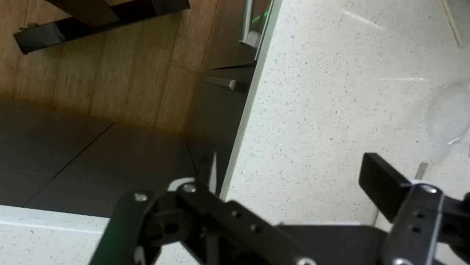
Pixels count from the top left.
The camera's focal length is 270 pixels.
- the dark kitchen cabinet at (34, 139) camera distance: 72.3 cm
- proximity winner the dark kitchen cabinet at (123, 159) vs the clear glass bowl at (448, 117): the clear glass bowl
